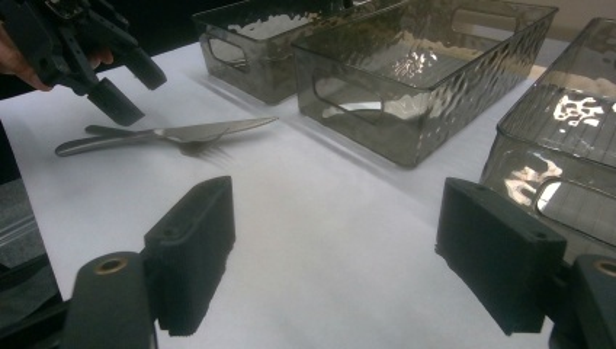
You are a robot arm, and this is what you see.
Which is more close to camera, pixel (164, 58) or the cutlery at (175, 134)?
The cutlery at (175, 134) sits closer.

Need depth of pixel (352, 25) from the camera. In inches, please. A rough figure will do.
14 inches from the camera.

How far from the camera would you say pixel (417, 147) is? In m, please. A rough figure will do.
That's 0.26 metres.

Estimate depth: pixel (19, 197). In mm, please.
It's roughly 1294 millimetres from the lens.

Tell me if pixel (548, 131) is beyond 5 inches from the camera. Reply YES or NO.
YES

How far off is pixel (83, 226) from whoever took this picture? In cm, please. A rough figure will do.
I'd estimate 25 centimetres.

